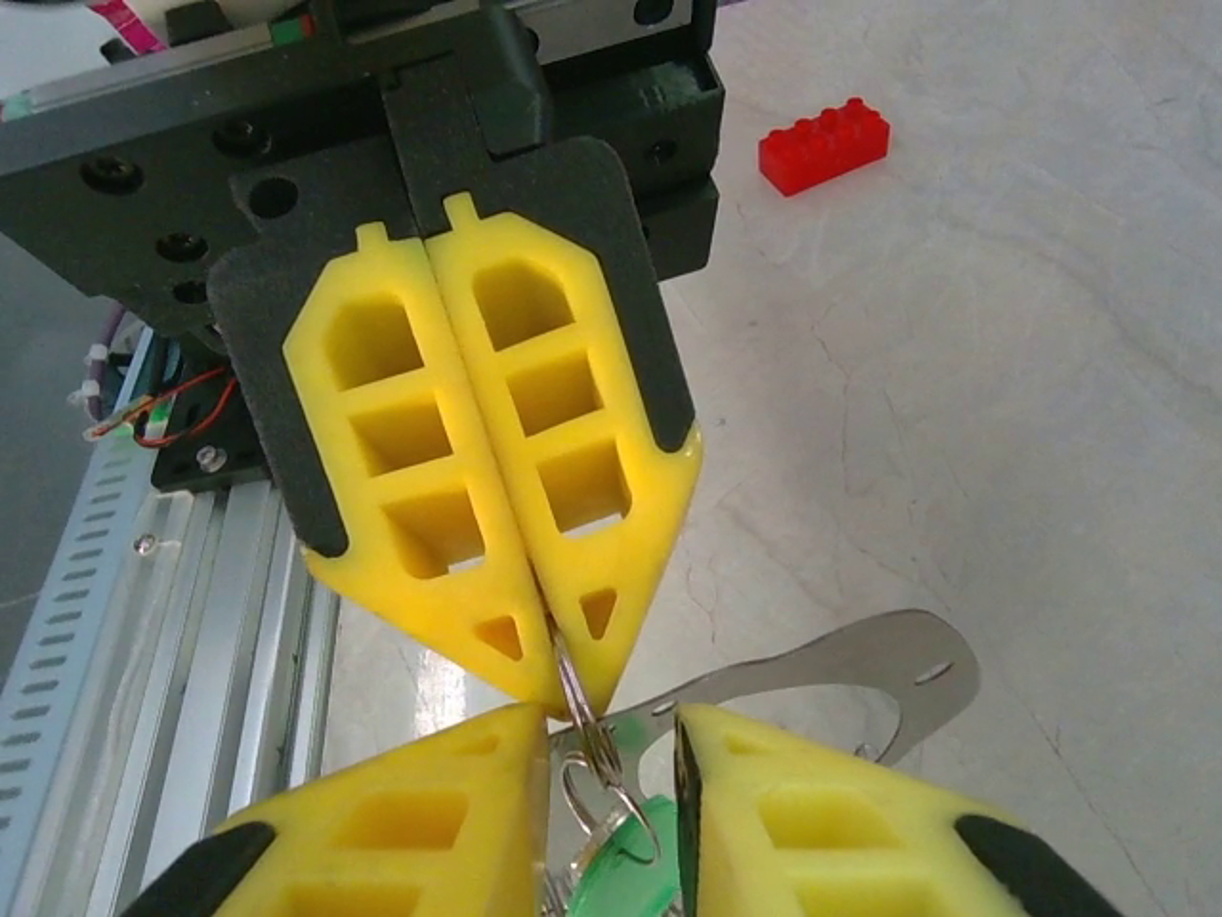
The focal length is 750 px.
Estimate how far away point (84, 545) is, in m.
0.36
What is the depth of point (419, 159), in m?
0.09
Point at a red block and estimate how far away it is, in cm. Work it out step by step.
Pixel: (829, 144)
Edges: (762, 171), (884, 121)
Size in the image = √((884 - 762)² + (171 - 121)²) = 132 px
True size ≈ 6.8 cm
Depth = focal length · true size / size in the image = 750 · 6.8 / 132 = 38.6 cm
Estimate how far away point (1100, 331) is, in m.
0.32
